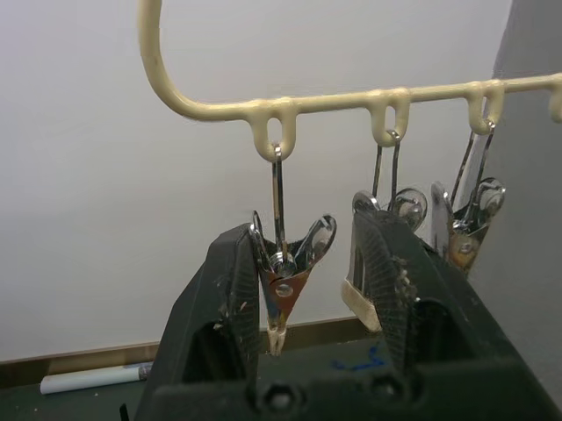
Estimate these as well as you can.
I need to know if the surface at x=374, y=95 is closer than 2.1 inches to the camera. no
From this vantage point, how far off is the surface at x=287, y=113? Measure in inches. 4.0 inches
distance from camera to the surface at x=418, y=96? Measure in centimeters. 11.5 centimeters
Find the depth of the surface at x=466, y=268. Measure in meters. 0.131 meters
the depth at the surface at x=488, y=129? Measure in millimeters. 125 millimeters
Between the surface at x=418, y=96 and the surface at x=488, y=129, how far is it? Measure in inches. 1.3 inches
